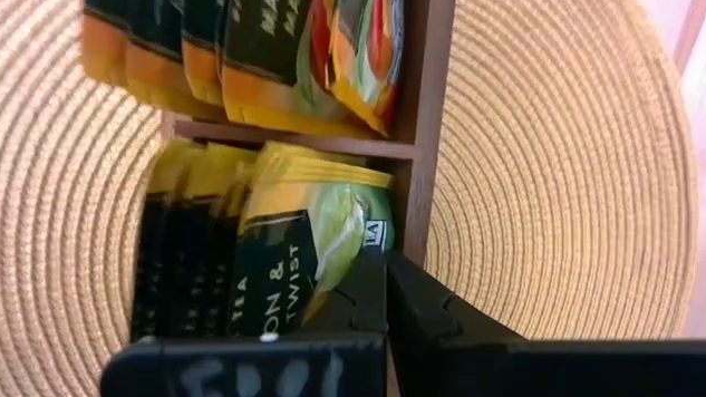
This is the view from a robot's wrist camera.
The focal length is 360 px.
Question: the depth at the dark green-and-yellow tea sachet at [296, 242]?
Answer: 8.9 centimetres

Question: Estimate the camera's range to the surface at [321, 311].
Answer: 6.7 centimetres

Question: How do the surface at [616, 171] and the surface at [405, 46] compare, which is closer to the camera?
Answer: the surface at [405, 46]

